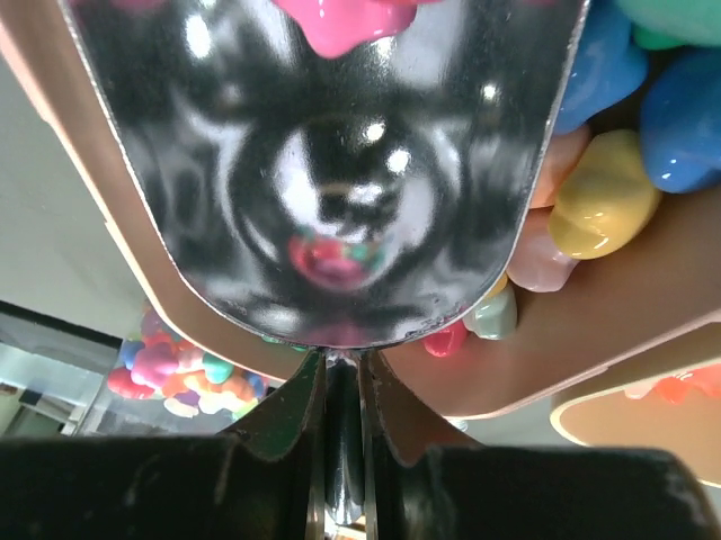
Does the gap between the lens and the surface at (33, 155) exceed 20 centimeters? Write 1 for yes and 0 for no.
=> 0
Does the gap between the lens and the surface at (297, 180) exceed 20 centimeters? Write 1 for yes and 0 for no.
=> 0
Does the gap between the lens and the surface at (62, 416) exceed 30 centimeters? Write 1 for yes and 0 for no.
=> 1
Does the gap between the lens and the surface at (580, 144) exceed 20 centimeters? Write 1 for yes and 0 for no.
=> 0
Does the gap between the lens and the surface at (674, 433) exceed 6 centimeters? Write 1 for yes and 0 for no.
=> 1
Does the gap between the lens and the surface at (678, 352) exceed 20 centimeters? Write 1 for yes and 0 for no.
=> 0
